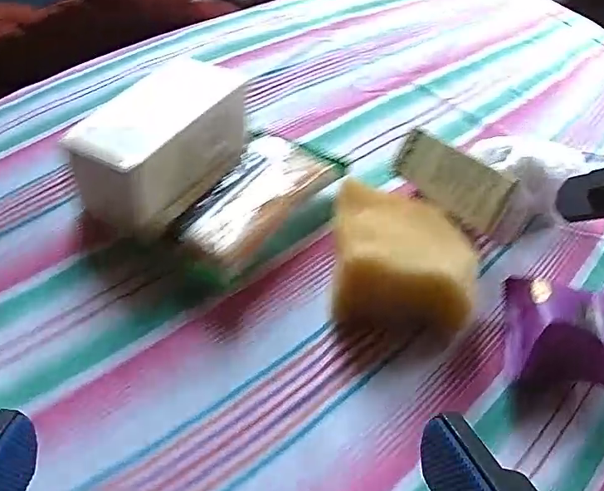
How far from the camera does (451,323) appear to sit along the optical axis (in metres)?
0.22

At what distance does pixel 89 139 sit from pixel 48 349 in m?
0.10

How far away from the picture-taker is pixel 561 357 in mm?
196

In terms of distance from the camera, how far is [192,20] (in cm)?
44.1

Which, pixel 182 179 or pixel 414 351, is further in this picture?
pixel 182 179

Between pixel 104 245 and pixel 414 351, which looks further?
pixel 104 245

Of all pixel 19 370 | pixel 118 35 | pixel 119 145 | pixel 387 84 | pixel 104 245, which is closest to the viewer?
pixel 19 370

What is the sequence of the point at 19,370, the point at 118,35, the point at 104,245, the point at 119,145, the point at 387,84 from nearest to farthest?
the point at 19,370, the point at 119,145, the point at 104,245, the point at 387,84, the point at 118,35

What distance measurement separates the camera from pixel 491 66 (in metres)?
0.42

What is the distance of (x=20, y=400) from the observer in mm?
182

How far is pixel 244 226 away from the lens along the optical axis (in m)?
0.24

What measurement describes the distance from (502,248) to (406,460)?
0.438 feet

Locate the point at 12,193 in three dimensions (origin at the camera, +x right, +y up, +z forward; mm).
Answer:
(-170, 33, 267)

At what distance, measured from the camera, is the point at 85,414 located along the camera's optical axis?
0.18 m

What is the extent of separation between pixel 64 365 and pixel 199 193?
107 millimetres

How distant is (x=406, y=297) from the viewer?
20.9 cm

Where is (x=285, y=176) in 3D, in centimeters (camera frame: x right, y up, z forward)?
(-0.8, 3.5, 26.2)

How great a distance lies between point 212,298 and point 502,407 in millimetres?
138

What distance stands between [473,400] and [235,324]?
0.358 ft

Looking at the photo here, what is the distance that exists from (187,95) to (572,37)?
48.7 centimetres

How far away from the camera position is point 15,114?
1.062ft

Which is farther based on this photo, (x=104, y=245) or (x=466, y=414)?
(x=104, y=245)

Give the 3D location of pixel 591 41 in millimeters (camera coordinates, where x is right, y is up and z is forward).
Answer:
(358, 244, 509)
